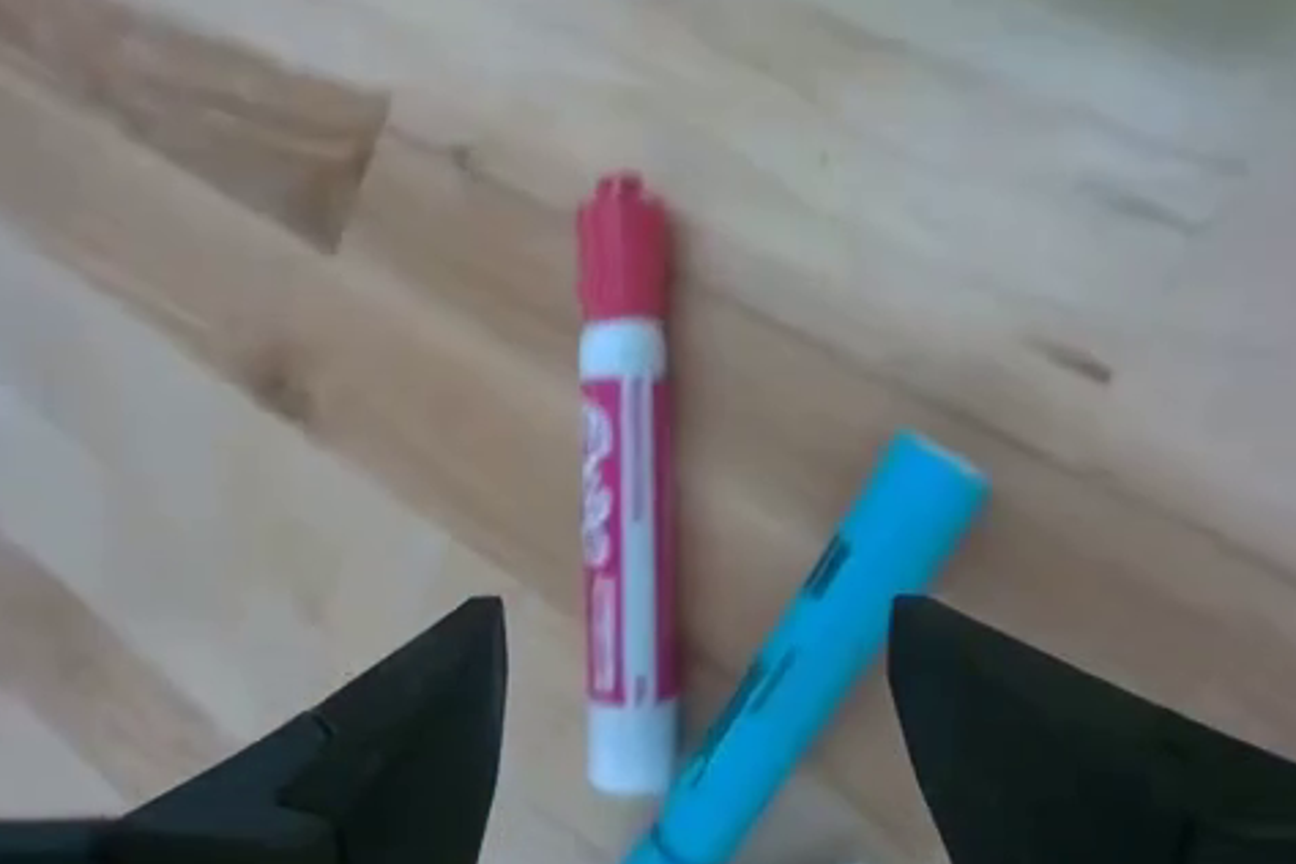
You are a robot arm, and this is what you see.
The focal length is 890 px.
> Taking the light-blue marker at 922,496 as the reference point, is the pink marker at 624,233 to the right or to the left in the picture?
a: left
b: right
a
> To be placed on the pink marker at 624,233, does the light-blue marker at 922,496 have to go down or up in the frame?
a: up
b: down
a
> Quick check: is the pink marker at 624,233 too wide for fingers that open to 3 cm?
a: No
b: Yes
a
